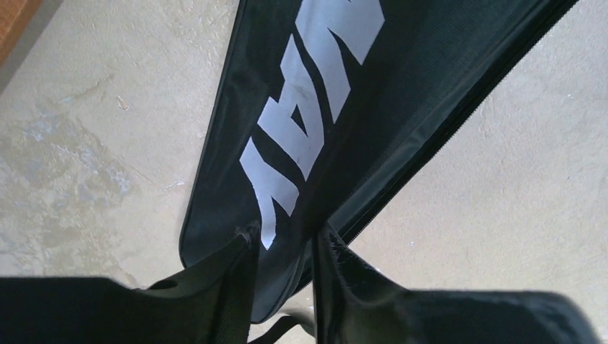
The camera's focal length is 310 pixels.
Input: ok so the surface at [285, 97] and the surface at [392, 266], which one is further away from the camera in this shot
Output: the surface at [392, 266]
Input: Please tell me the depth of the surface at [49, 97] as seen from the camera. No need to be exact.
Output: ~19 cm
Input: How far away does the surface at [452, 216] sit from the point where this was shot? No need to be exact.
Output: ~23 cm
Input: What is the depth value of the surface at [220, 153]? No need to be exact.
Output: ~20 cm
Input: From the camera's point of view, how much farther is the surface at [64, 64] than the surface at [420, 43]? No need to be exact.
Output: ~4 cm
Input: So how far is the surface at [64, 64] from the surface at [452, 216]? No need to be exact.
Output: ~28 cm
